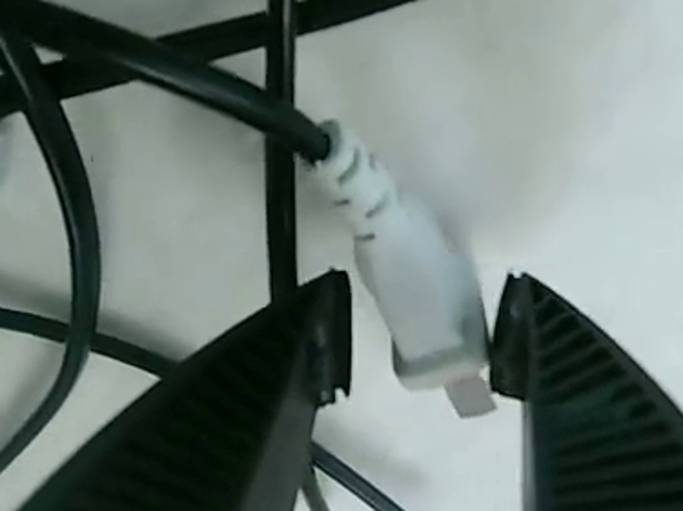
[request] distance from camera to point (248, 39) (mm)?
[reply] 113 millimetres
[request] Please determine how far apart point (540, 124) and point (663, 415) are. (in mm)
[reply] 49 millimetres
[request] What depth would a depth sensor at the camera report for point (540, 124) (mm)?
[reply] 124 millimetres
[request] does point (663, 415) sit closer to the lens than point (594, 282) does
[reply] yep
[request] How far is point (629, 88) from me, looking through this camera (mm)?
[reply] 121 millimetres
